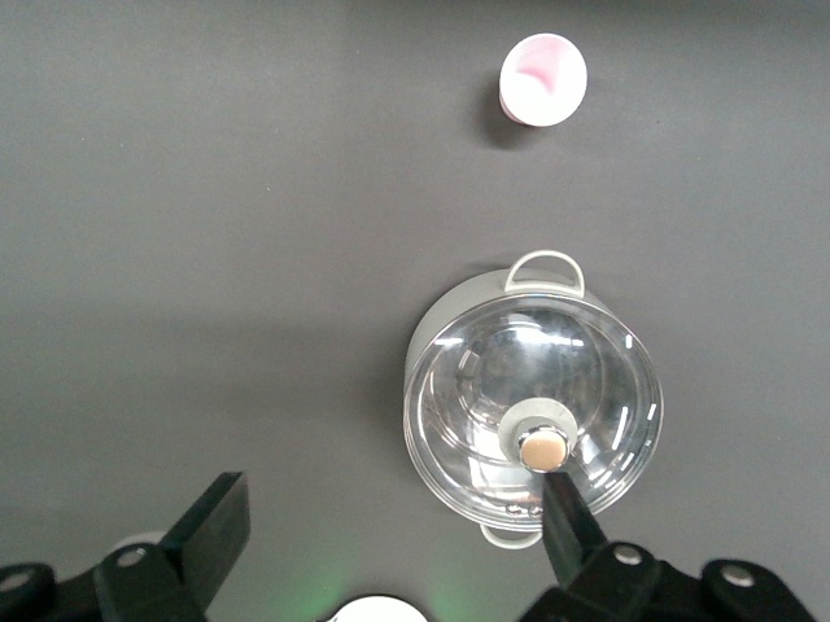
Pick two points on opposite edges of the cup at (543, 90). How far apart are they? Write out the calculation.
Actual size ≈ 7.9 cm
Edge pixels: (543, 34), (543, 126)
Size in the image = 126 - 34 = 92 px
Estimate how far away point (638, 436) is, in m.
0.480
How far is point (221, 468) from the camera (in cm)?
63.7
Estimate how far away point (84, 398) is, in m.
0.618
